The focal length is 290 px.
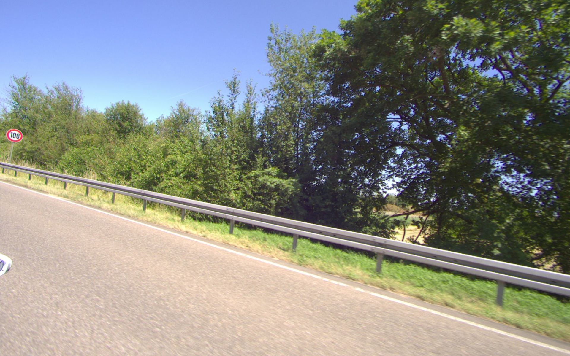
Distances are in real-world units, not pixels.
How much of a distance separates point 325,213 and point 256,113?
5194mm

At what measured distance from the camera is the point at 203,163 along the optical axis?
12.7m

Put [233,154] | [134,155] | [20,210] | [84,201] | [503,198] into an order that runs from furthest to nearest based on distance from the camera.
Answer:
[134,155] > [233,154] > [84,201] > [503,198] > [20,210]

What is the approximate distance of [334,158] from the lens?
396 inches

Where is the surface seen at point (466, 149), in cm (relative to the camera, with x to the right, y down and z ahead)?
(565, -111, 919)

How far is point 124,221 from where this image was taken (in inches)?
314

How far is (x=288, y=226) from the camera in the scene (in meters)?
7.06

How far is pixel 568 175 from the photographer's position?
722 cm

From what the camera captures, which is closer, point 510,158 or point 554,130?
point 554,130

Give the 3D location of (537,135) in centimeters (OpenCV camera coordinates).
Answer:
(602, -116, 702)

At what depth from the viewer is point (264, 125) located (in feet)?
42.0

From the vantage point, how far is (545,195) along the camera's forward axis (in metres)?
8.03

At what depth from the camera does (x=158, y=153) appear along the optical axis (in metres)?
14.6

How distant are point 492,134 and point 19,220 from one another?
13132 millimetres

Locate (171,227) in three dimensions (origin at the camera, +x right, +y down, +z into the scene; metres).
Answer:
(-3.12, 1.09, 7.95)

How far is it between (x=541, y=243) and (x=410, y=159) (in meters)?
9.03

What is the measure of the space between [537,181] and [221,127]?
36.6ft

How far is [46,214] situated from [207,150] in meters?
7.56

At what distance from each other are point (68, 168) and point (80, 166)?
1192mm

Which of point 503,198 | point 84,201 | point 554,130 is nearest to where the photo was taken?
point 554,130

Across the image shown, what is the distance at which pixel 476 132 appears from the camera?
8.00 m

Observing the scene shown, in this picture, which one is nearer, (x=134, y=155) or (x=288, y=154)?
(x=288, y=154)
